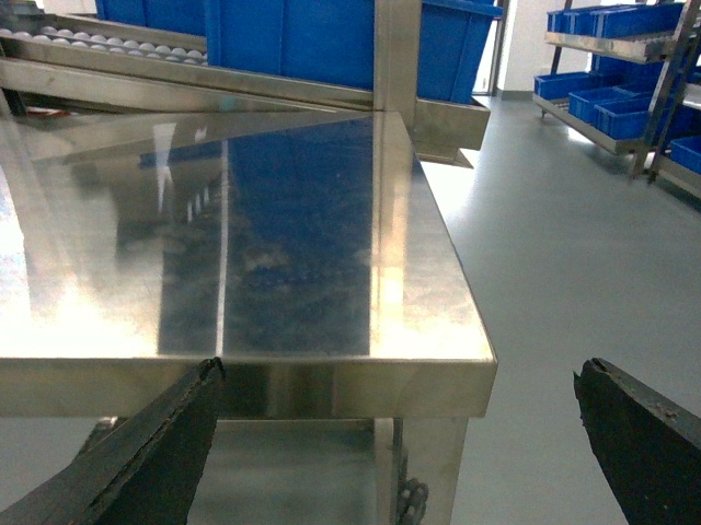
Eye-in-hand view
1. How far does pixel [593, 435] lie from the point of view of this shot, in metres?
0.09 metres
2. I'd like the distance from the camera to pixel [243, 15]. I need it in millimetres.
698 millimetres
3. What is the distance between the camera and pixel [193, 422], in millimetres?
87 millimetres
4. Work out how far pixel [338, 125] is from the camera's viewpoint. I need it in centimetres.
61 centimetres
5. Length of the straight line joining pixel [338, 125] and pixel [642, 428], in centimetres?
59 centimetres
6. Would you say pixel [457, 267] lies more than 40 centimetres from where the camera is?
No
